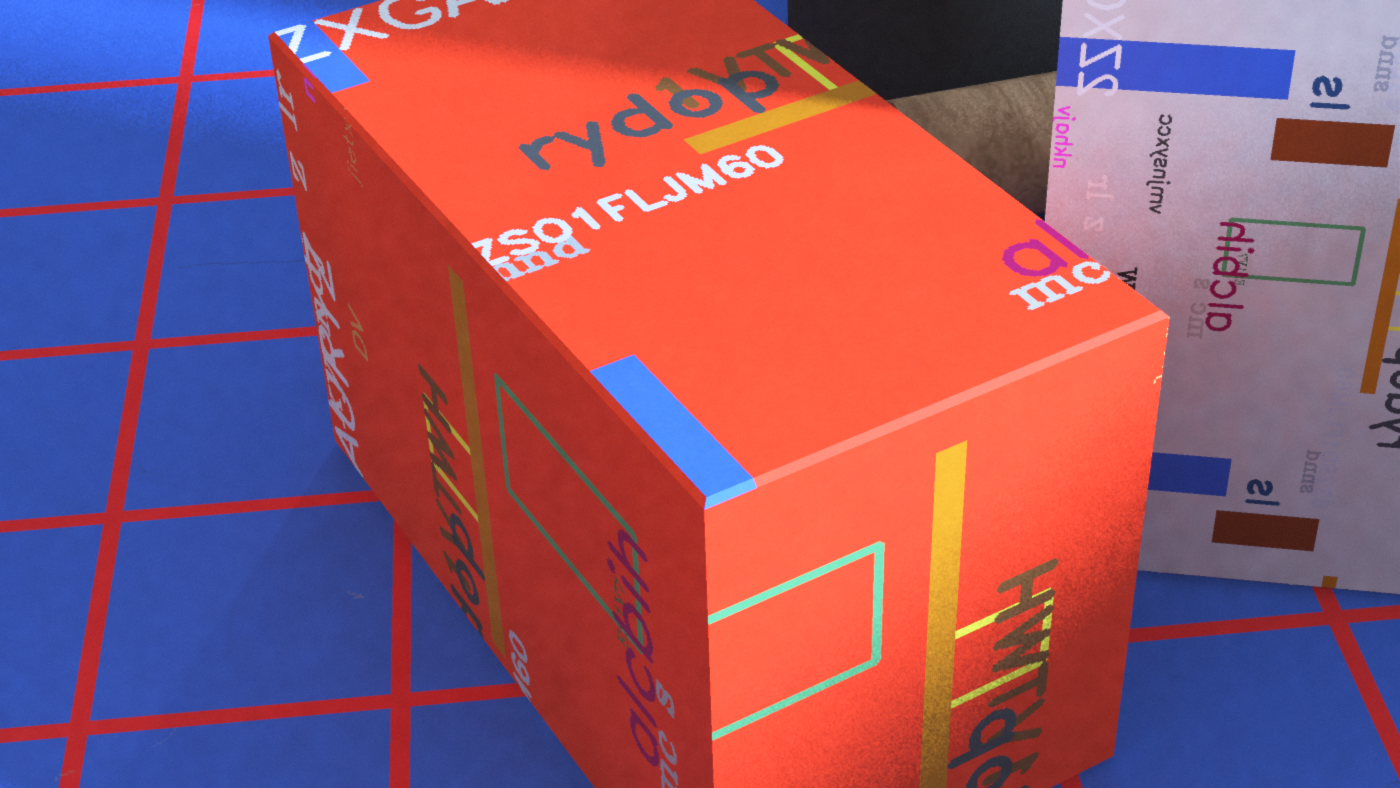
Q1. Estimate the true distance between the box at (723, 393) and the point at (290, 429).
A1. 0.139m

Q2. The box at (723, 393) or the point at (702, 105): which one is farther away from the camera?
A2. the point at (702, 105)

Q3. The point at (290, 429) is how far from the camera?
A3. 0.372m

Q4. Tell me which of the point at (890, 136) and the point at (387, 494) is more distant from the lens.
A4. the point at (387, 494)

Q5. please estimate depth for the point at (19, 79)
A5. 0.465m

